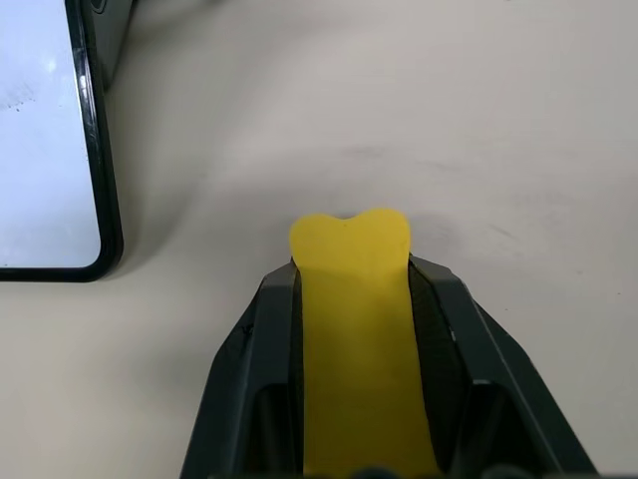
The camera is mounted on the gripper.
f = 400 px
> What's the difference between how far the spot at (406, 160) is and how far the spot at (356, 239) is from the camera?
2.5cm
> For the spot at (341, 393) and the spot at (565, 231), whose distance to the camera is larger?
the spot at (565, 231)
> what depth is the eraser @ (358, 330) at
8.7cm
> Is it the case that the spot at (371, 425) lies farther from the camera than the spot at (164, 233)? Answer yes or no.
no
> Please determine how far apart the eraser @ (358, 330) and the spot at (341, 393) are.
1.4cm
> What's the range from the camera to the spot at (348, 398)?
8.1cm
